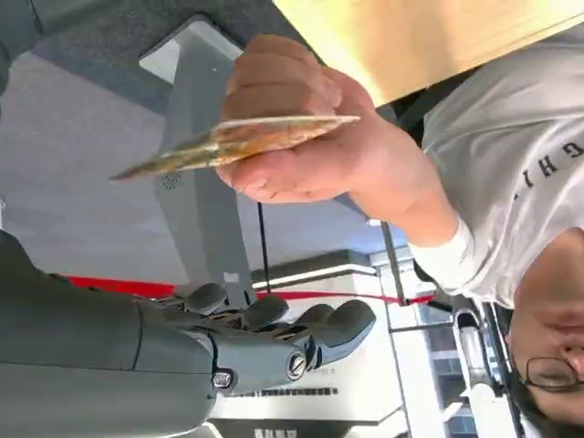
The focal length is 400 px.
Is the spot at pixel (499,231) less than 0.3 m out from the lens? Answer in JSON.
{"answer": false}
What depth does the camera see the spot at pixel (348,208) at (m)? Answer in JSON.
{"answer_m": 3.87}
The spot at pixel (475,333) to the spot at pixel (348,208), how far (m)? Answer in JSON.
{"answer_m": 2.28}
